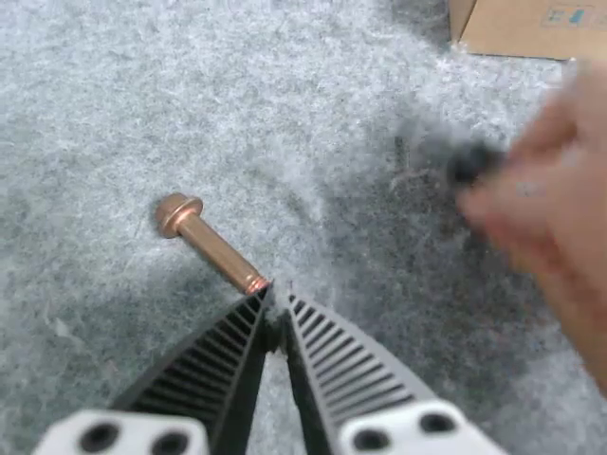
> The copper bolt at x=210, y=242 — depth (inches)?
7 in
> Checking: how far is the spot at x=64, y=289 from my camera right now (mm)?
169 mm
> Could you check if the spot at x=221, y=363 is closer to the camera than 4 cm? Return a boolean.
false
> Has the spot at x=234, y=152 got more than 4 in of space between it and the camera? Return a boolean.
true
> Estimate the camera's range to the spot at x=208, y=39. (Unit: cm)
22 cm
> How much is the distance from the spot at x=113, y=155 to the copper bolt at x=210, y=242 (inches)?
3 in
